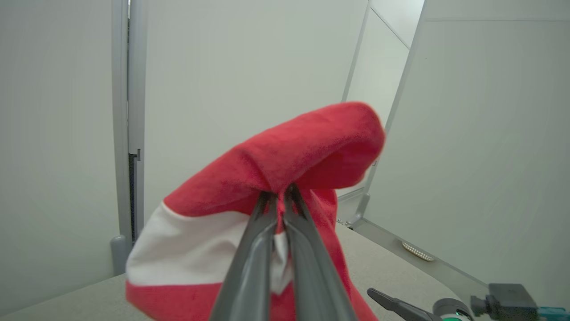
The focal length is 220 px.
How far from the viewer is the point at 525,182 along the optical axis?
665 mm

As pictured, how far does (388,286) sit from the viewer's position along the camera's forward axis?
50.3 cm

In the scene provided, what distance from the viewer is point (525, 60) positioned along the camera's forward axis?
2.101 feet

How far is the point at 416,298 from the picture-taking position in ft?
1.593

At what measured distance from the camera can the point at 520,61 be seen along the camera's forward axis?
64.3cm

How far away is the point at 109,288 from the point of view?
1.137 feet

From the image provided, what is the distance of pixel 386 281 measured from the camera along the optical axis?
1.692ft

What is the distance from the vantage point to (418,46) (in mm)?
820
